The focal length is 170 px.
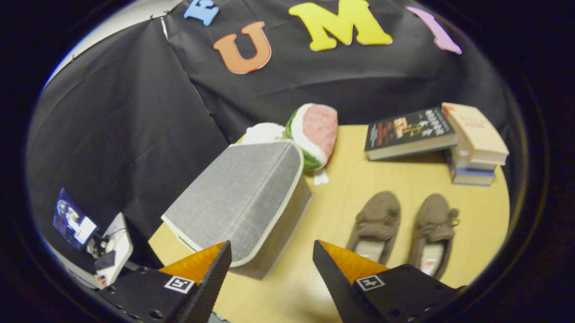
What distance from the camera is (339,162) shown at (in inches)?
19.68

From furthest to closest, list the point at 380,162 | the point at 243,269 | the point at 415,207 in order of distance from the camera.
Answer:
the point at 380,162
the point at 415,207
the point at 243,269

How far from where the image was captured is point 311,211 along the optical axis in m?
0.378

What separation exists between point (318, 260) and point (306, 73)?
75.9 centimetres

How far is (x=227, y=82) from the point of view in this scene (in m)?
0.797

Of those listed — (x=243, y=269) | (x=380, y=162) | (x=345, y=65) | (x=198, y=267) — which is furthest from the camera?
(x=345, y=65)

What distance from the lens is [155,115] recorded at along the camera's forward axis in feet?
2.417

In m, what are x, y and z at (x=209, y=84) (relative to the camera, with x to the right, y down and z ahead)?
(-0.453, -0.535, 0.828)

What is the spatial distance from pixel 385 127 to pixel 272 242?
19.33 inches

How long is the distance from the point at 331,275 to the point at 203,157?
1.096 meters

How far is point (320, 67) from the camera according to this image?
0.603m

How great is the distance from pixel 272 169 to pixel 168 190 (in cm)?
97.4

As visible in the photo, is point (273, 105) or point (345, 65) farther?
point (273, 105)

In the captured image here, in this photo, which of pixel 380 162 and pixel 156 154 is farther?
pixel 156 154

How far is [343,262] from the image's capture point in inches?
3.68

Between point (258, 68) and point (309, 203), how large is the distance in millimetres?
725

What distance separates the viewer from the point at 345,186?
410 millimetres

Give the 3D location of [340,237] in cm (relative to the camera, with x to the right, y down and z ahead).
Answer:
(10.9, 17.3, 29.6)

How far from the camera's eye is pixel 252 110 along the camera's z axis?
0.889m

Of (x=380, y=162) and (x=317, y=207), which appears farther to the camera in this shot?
(x=380, y=162)

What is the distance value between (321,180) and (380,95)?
1.650ft

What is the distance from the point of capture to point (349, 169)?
457mm

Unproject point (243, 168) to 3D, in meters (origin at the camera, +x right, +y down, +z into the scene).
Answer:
(-0.080, 0.014, 0.303)
